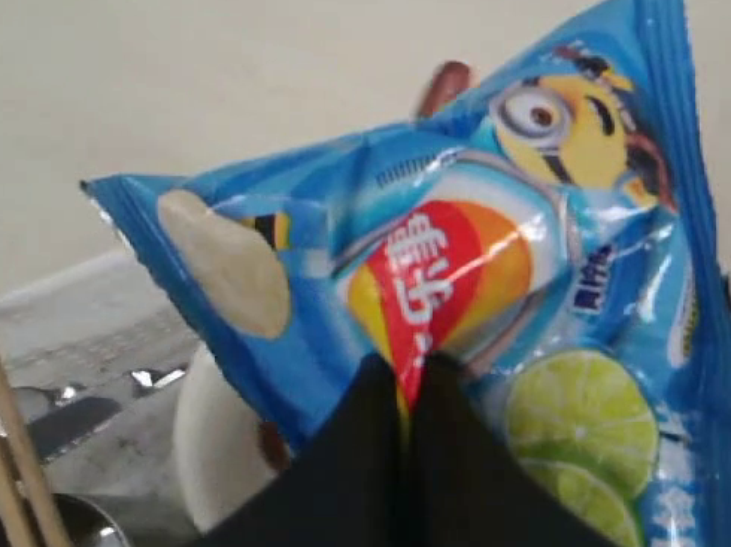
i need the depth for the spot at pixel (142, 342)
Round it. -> Estimated at 35 centimeters.
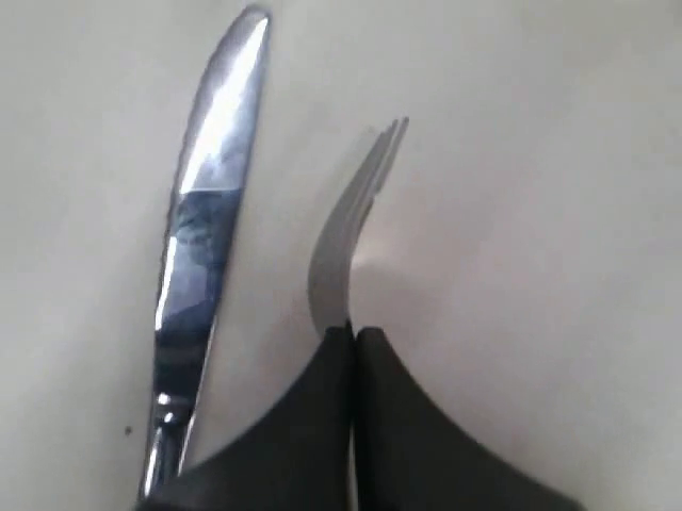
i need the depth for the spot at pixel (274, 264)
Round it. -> Estimated at 14 centimeters.
